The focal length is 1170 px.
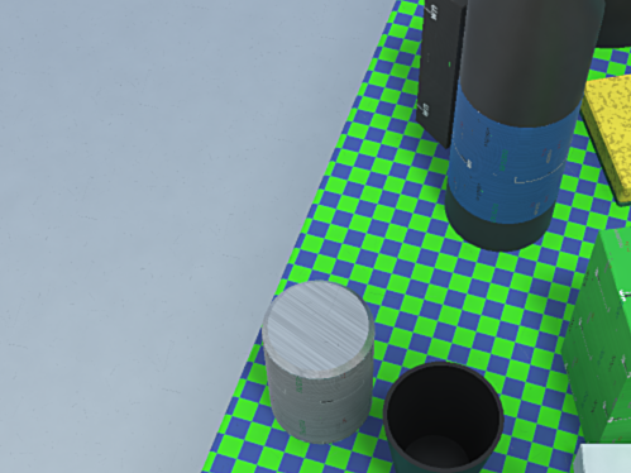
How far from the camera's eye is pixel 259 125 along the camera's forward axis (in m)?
2.051

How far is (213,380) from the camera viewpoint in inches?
69.94

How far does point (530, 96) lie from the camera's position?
2.505ft

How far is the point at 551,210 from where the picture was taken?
90.7 centimetres

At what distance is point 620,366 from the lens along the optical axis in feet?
2.367

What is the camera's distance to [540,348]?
870 millimetres

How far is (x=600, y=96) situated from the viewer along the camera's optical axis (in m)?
0.968

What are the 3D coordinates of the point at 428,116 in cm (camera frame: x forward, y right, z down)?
(97.2, 9.4, -10.0)

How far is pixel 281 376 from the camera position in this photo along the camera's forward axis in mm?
760

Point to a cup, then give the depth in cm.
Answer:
(441,430), 82.3 cm

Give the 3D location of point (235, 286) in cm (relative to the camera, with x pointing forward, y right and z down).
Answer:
(186.8, -12.7, 8.0)

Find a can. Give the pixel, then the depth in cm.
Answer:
(319, 361), 74.6 cm
